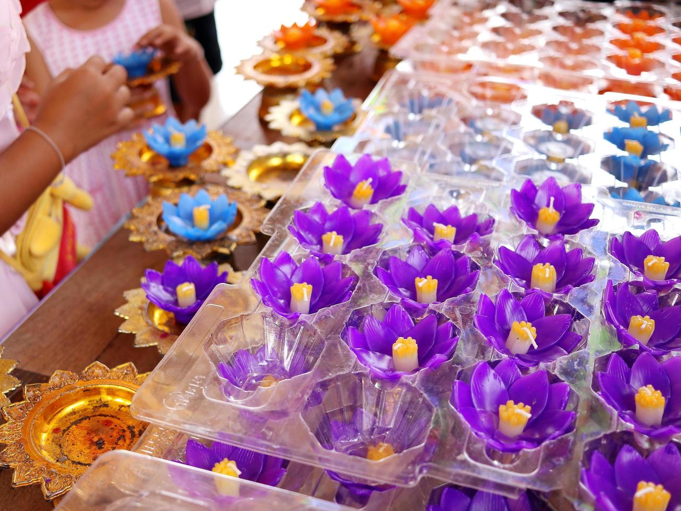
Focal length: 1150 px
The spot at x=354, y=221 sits 76.1 centimeters from the camera.
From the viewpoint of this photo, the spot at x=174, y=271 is 79.3 centimeters away.
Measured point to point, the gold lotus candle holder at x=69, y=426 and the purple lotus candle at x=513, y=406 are 27.4 centimeters apart.
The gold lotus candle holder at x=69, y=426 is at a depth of 70.4 centimeters.
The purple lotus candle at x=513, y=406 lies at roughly 59.0 centimeters from the camera.
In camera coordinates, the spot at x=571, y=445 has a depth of 58.8 centimeters.
